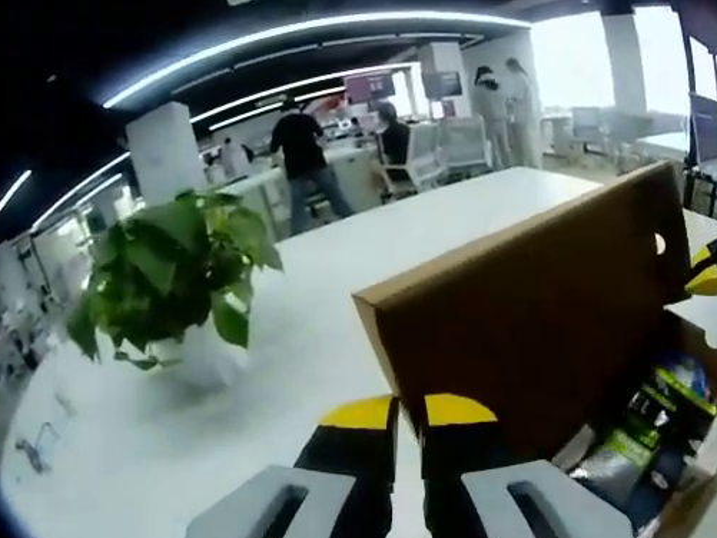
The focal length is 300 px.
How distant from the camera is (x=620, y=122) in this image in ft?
8.757

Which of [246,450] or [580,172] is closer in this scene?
[246,450]

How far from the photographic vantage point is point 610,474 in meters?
0.134

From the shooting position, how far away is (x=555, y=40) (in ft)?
10.709

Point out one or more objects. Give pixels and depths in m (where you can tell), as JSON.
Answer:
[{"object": "leafy plant", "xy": [176, 269]}, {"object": "white pot", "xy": [205, 348], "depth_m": 0.404}]

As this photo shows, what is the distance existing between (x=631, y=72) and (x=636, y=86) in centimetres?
24.9

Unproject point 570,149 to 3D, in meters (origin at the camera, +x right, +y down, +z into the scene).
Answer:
(3.243, -1.891, 3.605)

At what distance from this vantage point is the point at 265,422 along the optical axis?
358mm

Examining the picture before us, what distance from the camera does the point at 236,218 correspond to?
0.447 meters

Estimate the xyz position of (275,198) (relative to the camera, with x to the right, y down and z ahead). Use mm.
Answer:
(-981, -804, 3363)

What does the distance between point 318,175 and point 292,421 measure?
8.412ft

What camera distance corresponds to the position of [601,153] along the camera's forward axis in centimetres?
316.1

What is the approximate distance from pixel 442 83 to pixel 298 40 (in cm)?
256.2

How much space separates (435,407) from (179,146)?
5.609 m

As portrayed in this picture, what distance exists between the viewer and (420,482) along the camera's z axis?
24.0 centimetres

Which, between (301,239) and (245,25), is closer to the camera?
(301,239)

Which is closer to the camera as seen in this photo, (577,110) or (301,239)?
(301,239)

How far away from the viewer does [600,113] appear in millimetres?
2912
